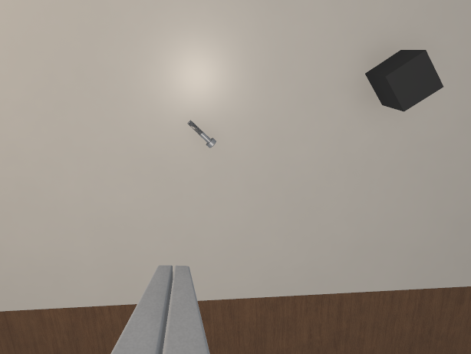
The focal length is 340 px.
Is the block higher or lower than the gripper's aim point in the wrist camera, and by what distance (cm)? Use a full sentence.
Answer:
The tool-frame vertical offset from the gripper line to the block comes out to 5.7 cm up.
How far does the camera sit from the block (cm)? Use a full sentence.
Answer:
The camera sees the block at a depth of 33.0 cm.
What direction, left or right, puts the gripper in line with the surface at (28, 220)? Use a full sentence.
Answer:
In the photo, the surface at (28, 220) is found to the left of the gripper.
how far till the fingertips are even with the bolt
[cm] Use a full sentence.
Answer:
The bolt lies ahead of the gripper tips, along the gripper axis, by 26.1 cm.
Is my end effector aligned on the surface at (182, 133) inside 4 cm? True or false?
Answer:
true
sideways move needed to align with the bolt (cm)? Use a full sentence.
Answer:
Laterally, the bolt lies away from the gripper tips by 1.1 cm to the right.
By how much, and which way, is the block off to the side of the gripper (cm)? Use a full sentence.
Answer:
The horizontal offset in the image from the tool tip to the block is 20.9 cm to the right.
